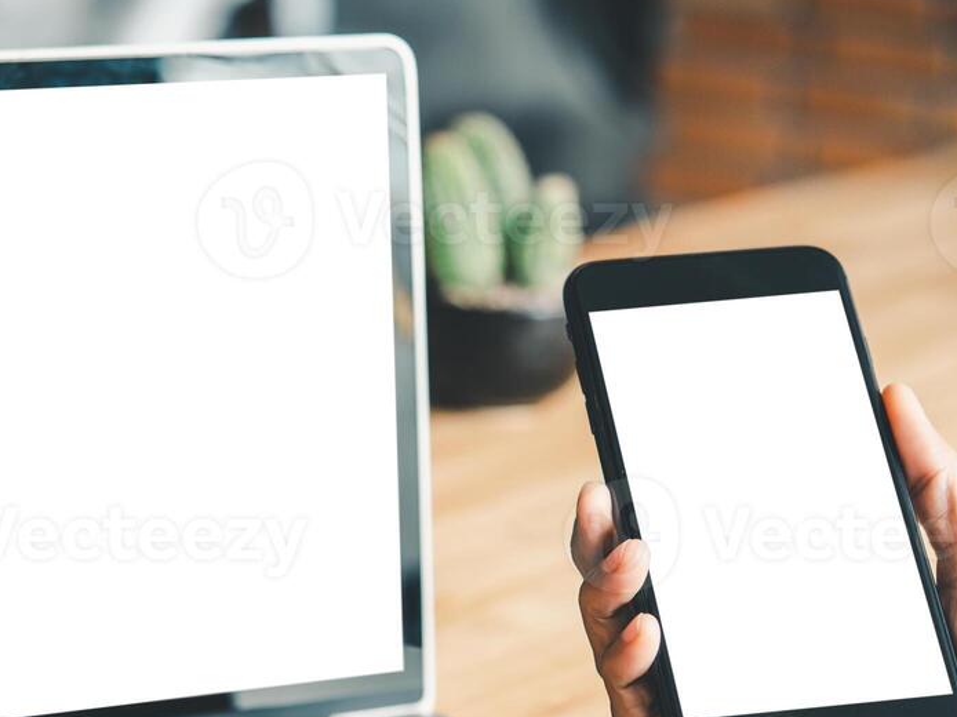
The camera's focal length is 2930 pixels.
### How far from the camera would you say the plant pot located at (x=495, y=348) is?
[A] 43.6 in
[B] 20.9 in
A

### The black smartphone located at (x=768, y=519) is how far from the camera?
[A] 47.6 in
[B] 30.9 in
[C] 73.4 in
B

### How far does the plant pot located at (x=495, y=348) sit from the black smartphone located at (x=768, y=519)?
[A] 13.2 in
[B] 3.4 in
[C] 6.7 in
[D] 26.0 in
A

